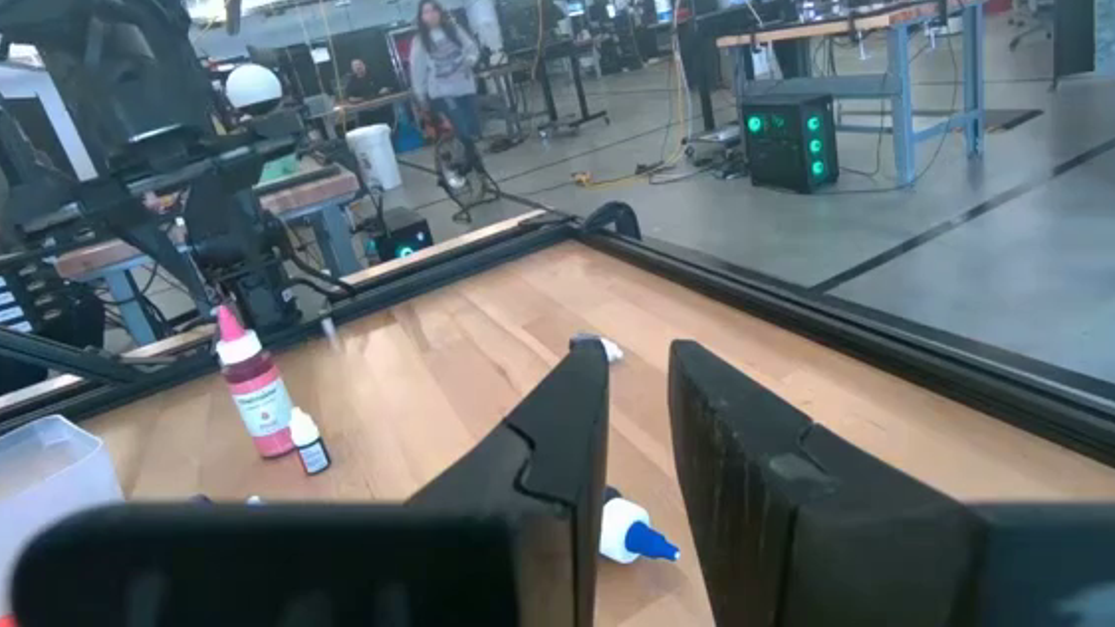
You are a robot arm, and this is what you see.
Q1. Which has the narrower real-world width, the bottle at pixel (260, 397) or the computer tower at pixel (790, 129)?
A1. the bottle

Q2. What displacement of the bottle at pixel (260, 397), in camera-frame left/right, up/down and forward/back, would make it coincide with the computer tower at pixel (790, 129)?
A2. right by 51.7 inches, up by 32.3 inches, forward by 112.9 inches

